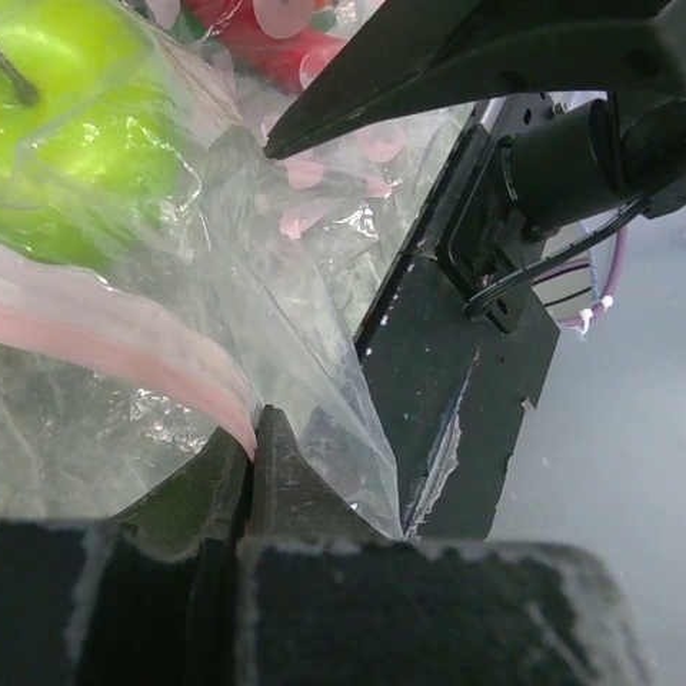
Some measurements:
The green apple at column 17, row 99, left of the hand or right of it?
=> Left
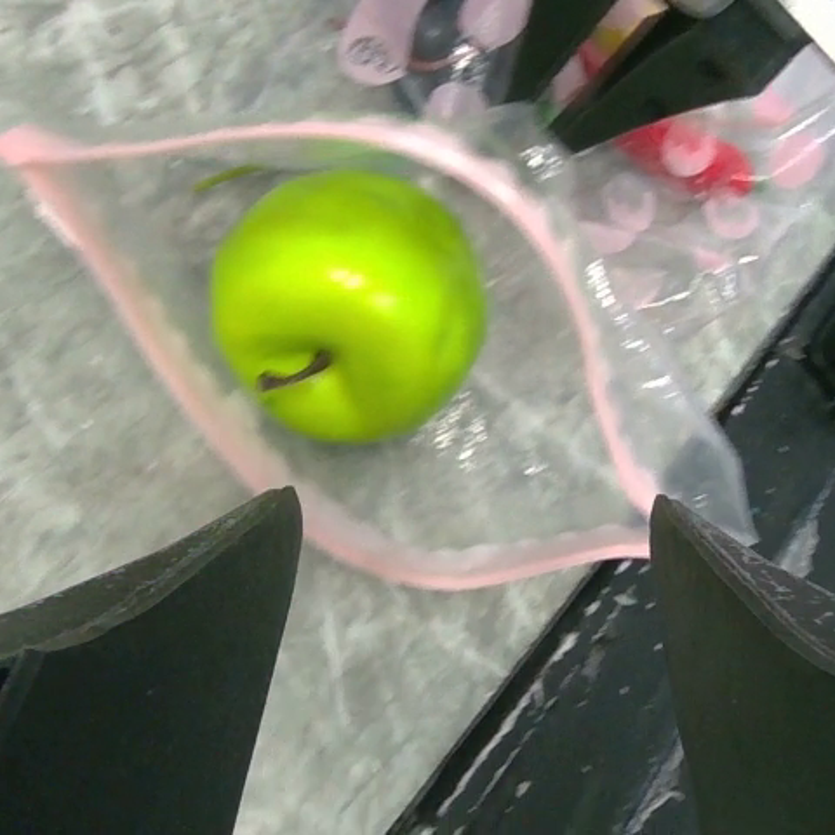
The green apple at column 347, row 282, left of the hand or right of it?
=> Left
